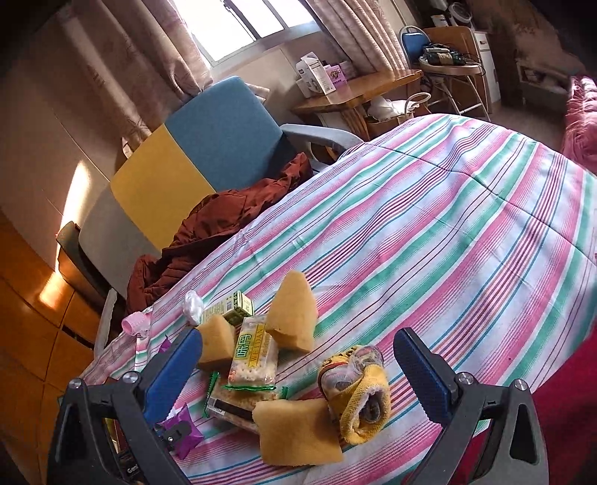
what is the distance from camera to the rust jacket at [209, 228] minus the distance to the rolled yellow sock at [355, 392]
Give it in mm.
415
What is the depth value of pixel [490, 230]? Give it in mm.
193
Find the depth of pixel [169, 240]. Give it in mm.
911
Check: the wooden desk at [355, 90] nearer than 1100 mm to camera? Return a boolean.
true
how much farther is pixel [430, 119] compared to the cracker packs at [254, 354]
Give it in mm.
169
